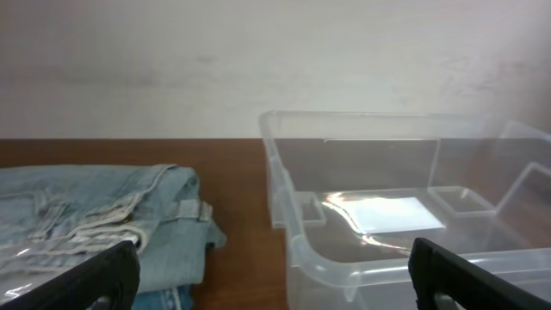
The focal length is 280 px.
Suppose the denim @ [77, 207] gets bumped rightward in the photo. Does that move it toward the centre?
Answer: Yes.
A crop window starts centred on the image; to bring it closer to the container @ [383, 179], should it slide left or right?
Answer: Right.
